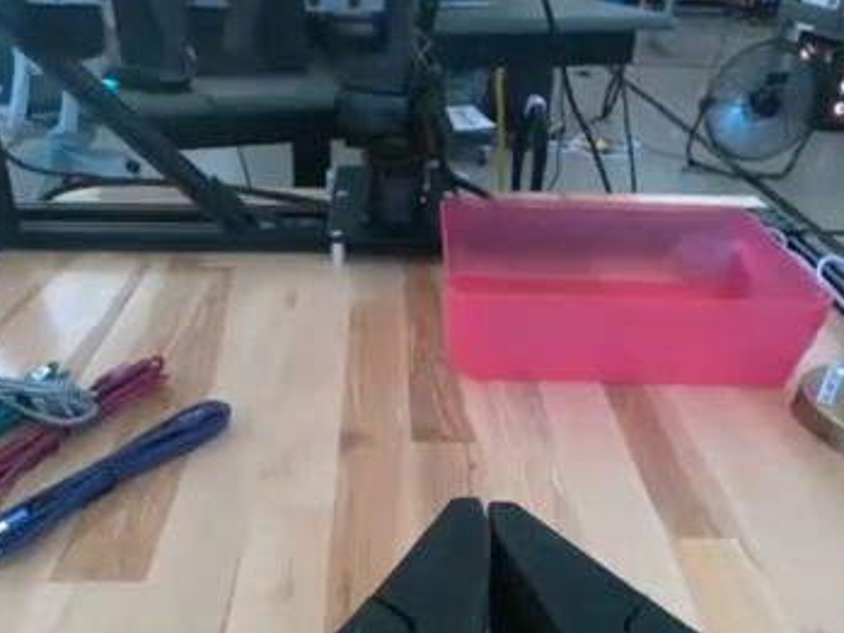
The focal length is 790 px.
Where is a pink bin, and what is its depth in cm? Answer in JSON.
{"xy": [692, 320], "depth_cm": 49.3}
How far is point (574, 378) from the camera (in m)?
0.52
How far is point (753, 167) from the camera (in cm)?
355.1
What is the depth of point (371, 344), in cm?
55.9
